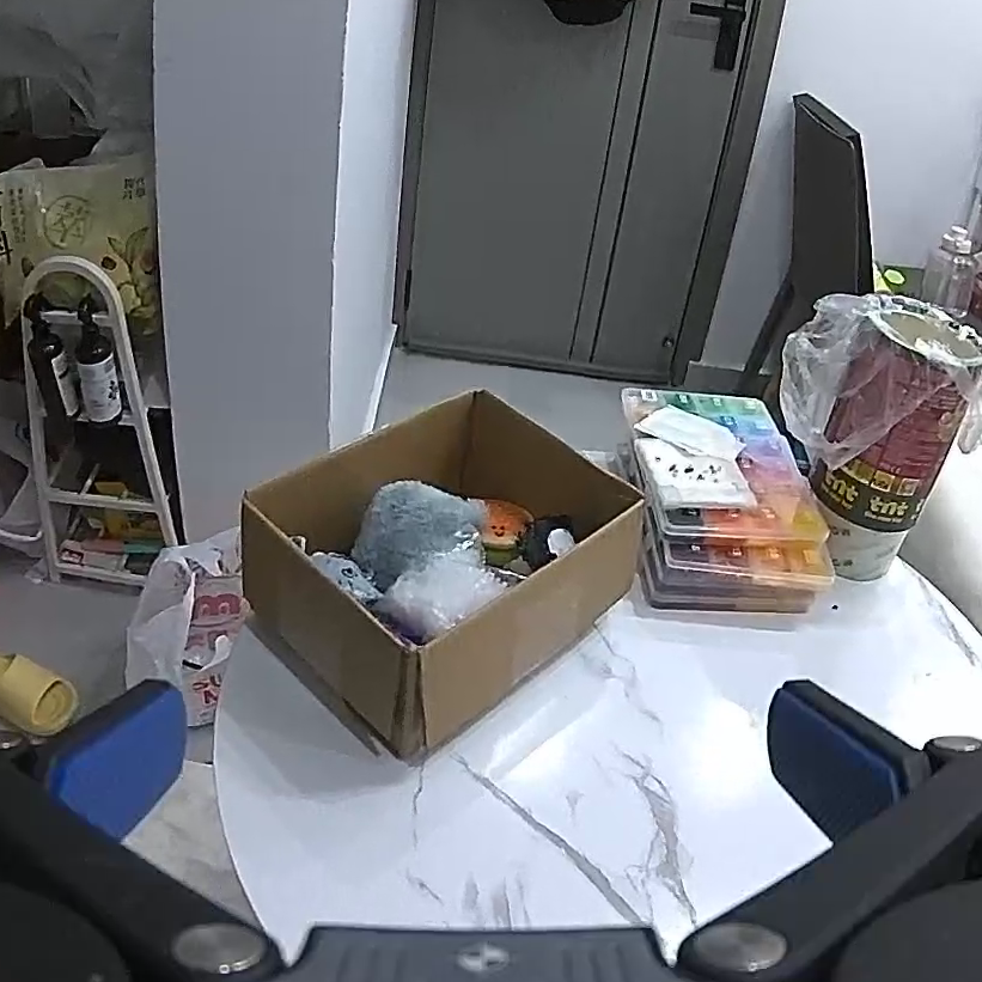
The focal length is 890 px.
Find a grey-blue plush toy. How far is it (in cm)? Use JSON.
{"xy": [413, 522], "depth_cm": 52.6}
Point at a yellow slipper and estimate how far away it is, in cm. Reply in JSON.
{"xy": [34, 700], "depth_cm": 119.1}
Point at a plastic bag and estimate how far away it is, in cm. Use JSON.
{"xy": [831, 360], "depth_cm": 59.5}
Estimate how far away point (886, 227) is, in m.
1.97
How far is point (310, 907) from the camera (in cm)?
40.4
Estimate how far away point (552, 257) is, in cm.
209.2
